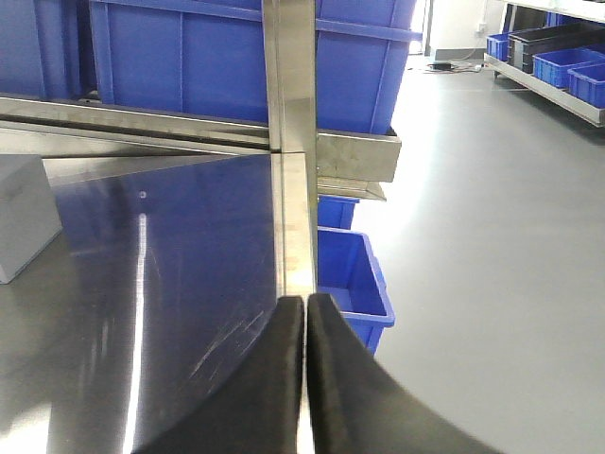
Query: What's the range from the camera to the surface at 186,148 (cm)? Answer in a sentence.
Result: Relative to the camera, the surface at 186,148 sits at a depth of 66.5 cm.
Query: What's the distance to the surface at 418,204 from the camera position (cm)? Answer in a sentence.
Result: The distance from the camera to the surface at 418,204 is 221.7 cm.
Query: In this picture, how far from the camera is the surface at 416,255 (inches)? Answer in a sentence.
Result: The surface at 416,255 lies at roughly 72.0 in from the camera.
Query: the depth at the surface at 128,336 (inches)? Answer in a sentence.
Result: Looking through the camera, the surface at 128,336 is about 13.2 in away.
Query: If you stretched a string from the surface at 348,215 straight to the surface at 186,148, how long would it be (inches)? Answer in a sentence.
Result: The straight-line distance between the surface at 348,215 and the surface at 186,148 is 31.9 in.
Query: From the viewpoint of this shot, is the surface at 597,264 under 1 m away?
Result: nope
